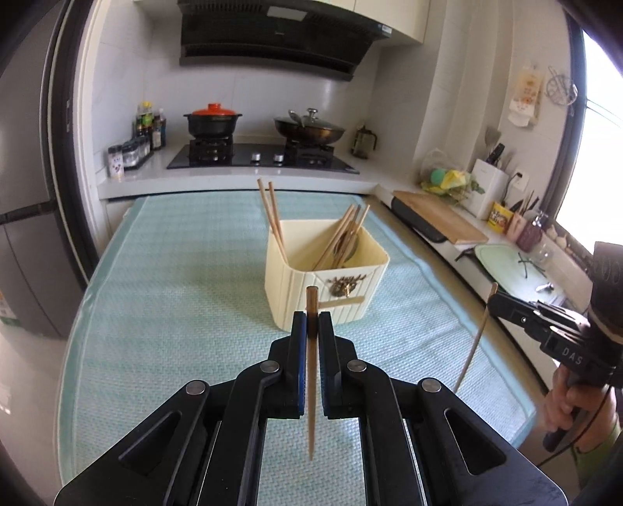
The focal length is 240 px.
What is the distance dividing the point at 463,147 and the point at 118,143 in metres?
1.485

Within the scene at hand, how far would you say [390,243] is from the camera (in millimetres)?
644

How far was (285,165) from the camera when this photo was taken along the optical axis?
2.818 ft

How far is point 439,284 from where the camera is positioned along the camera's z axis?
528mm

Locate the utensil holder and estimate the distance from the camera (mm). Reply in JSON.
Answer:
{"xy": [327, 284], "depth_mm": 311}

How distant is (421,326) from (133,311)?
1.700 feet

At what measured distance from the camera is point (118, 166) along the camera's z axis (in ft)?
1.906

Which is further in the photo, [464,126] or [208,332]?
[464,126]

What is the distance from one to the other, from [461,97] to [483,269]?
0.895 m

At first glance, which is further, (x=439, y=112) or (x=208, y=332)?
(x=439, y=112)

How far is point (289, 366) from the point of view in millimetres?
80

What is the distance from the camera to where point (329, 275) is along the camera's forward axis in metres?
0.301

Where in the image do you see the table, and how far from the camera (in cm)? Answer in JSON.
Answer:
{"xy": [175, 292], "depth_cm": 37.3}

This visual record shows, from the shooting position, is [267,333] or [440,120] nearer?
[267,333]

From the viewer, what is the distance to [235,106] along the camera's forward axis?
102.4cm

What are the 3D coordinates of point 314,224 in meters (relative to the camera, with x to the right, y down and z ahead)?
(0.008, -0.056, 0.399)

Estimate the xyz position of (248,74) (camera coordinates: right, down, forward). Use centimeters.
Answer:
(-30.9, -93.3, 93.0)

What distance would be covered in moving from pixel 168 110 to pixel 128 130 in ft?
0.901

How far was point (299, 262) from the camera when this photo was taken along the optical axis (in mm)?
427
